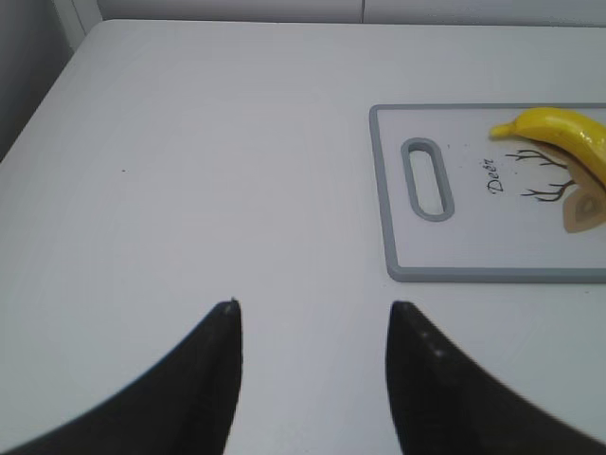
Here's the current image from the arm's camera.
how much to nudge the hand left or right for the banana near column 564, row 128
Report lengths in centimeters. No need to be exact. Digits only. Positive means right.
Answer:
+25
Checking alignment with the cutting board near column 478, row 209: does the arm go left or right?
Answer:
right
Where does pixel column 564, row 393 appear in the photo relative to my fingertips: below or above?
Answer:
below
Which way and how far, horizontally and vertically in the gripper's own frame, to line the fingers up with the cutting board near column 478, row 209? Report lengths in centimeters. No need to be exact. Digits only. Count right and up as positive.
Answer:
[+16, -7]
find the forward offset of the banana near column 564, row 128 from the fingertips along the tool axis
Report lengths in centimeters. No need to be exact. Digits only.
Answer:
36
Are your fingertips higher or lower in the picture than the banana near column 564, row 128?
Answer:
lower
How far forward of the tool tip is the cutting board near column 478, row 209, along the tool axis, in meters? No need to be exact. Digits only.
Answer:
0.30
